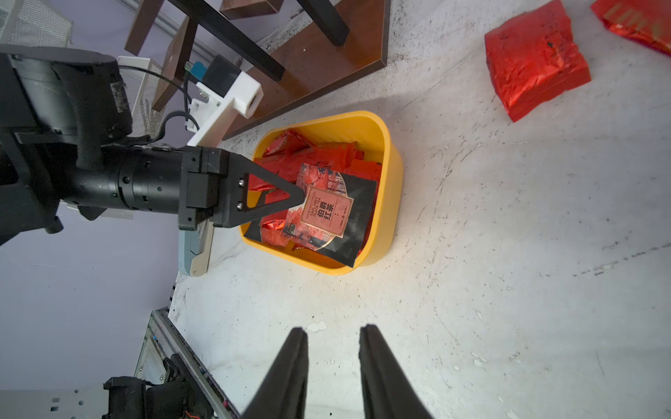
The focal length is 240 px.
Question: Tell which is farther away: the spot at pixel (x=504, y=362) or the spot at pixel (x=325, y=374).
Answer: the spot at pixel (x=325, y=374)

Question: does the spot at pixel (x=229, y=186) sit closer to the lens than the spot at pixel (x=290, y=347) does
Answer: no

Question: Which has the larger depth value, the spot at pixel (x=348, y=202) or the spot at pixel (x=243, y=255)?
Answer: the spot at pixel (x=243, y=255)

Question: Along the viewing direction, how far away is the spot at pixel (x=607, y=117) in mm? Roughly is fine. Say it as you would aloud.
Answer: one hundred seventy-nine millimetres

